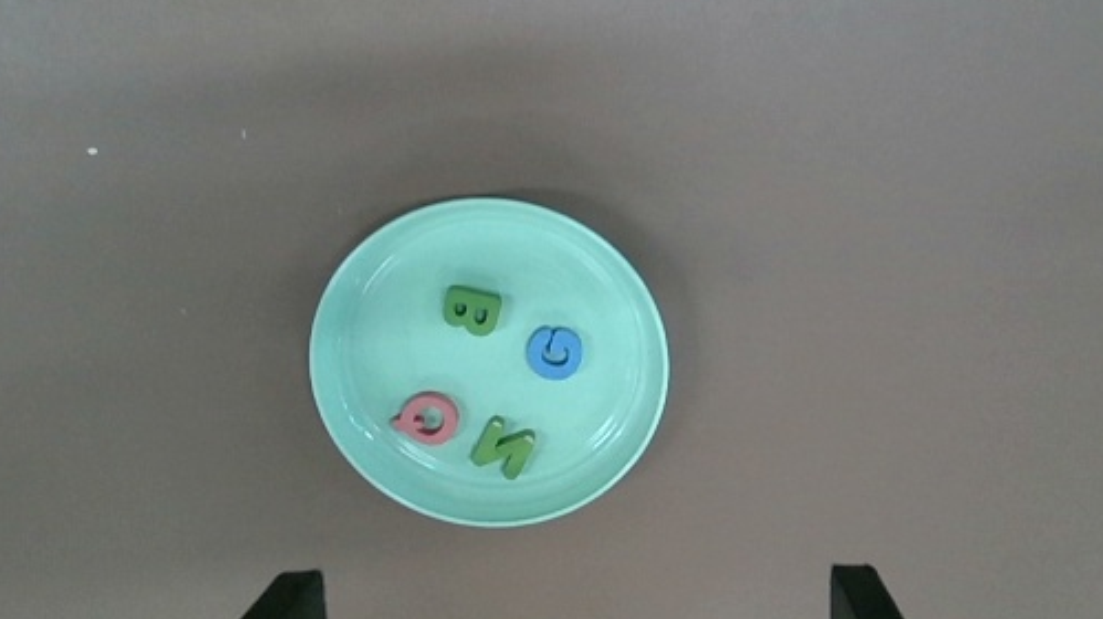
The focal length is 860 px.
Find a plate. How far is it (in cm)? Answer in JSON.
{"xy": [489, 350], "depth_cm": 49.4}
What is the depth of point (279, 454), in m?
0.512
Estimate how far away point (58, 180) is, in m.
0.457
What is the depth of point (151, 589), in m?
0.537
